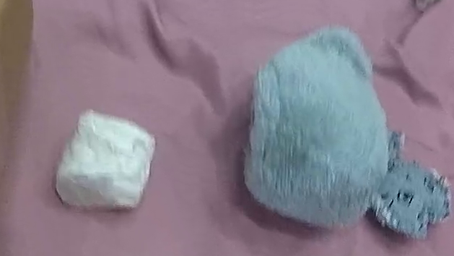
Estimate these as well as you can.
To decrease the gap between the white wad and the grey furry plush by moving only the white wad, do I sweep it left or right in the image?
Answer:
Right
If every pixel's x is replaced by the image width minus x, which side of the grey furry plush does the white wad land on, left or right?
Answer:
Right
